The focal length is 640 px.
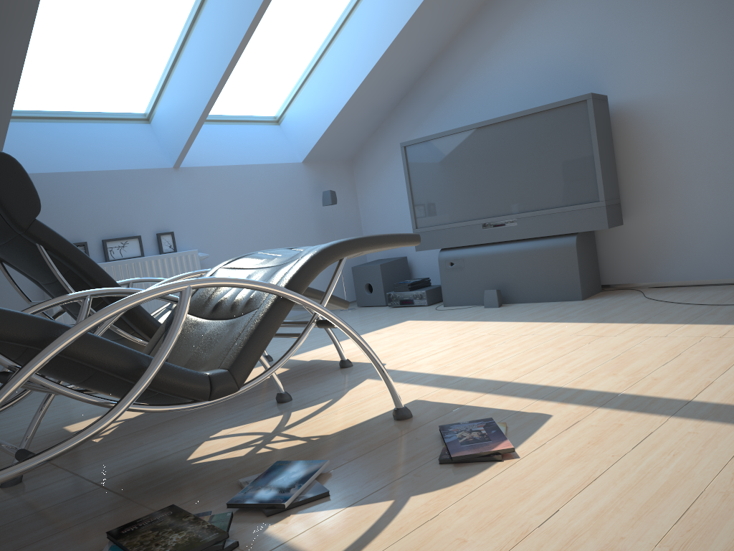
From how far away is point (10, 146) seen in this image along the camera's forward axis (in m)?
4.58

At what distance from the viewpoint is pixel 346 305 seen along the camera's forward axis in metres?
3.69

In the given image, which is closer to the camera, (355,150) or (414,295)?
(414,295)

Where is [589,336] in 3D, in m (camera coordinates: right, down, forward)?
(1.18, 0.33, 3.38)

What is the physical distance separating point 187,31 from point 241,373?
12.0 feet

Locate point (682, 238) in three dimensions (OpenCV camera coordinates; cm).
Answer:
(224, -26, 452)

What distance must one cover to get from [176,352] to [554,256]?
3192 mm

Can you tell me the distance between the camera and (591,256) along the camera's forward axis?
189 inches

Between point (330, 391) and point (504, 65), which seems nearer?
point (330, 391)

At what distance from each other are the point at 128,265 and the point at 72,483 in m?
2.83

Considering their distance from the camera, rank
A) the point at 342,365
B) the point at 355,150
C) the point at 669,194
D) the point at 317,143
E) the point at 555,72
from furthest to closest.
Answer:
the point at 355,150 → the point at 317,143 → the point at 555,72 → the point at 669,194 → the point at 342,365

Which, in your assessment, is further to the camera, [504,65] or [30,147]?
[504,65]

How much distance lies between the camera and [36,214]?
2.51 metres

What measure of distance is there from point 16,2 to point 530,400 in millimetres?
3239

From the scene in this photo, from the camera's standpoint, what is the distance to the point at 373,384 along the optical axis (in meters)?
3.06

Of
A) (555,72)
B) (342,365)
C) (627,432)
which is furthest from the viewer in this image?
(555,72)

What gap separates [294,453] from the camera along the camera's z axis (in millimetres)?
2235

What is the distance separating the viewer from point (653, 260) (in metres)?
4.68

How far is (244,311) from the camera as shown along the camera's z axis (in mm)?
2233

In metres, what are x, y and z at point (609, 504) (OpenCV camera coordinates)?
(0.58, 0.54, 1.51)

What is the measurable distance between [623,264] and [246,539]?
401 centimetres

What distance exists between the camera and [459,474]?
1.83 m

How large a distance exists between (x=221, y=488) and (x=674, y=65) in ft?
13.4
